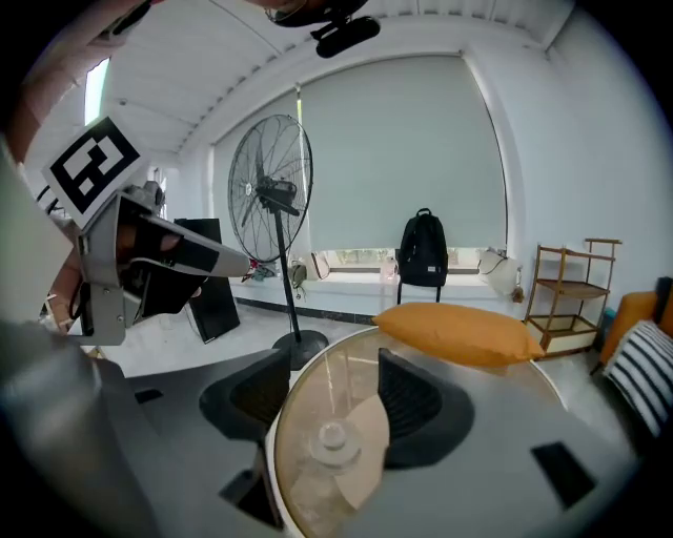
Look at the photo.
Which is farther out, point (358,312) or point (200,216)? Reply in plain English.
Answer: Point (200,216) is further.
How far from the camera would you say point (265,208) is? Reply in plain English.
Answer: That's 763 mm.
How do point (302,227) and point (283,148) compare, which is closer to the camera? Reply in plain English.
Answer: Point (283,148) is nearer.
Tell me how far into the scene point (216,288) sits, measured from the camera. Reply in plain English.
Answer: Roughly 1102 mm from the viewpoint.
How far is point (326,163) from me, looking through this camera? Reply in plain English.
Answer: Looks like 1174 mm.
